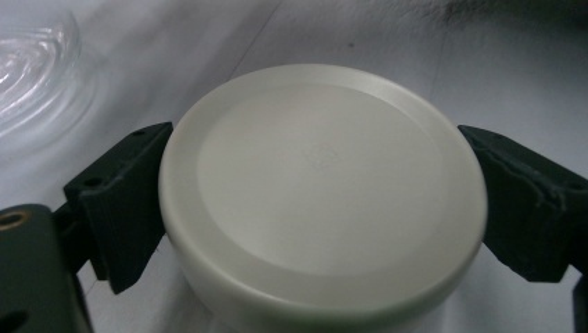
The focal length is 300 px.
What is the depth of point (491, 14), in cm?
17.3
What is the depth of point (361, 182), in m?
0.074
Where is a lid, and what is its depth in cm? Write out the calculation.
Position in the image: (319, 188)
Edge pixels: (160, 197), (486, 197)
Size in pixels = 486 - 160 = 326 px
Physical size ≈ 7.7 cm
Distance from the camera = focal length * physical size / size in pixels = 300 * 7.7 / 326 = 7.1 cm
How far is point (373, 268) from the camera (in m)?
0.061
